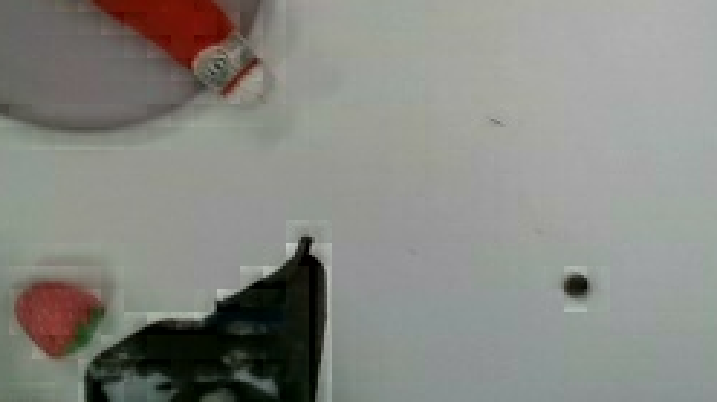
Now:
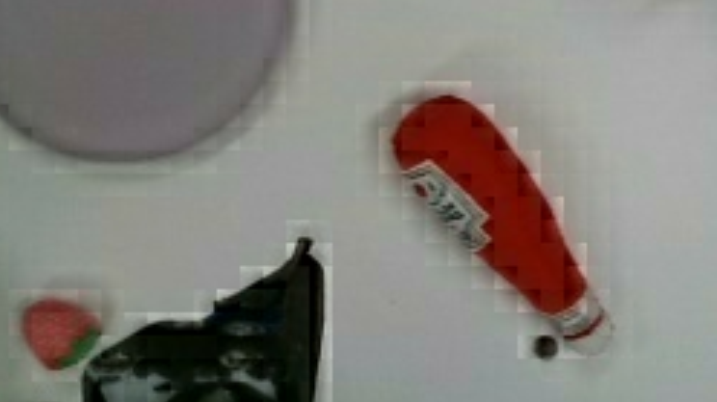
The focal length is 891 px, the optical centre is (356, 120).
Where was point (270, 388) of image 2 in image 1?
on the gripper
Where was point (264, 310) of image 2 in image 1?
on the gripper
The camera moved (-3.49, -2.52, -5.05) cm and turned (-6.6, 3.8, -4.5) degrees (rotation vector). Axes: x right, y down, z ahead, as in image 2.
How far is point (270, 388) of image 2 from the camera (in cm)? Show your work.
Match in image 1: it moves with the camera, so can't triangulate
Estimated depth ≈ 10.9 cm
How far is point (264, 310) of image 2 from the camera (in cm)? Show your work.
Match in image 1: it moves with the camera, so can't triangulate
Estimated depth ≈ 12.8 cm
